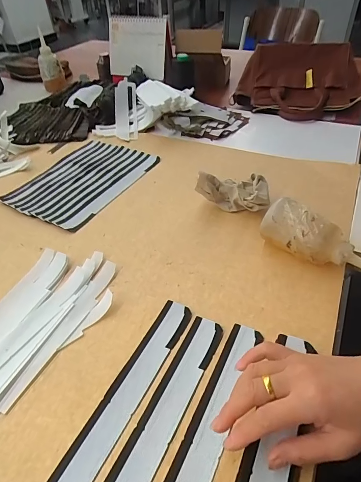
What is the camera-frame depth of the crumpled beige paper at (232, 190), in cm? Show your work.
Edge pixels: (195, 189), (269, 192)
Real size parallel to the image plane ≈ 12.1 cm
Apparent size = √((269 − 195)² + (192 − 189)²) = 74 px
Focal length ≈ 320 px
Depth = focal length × real size ÷ apparent size = 320 × 12.1 ÷ 74 = 52.3 cm
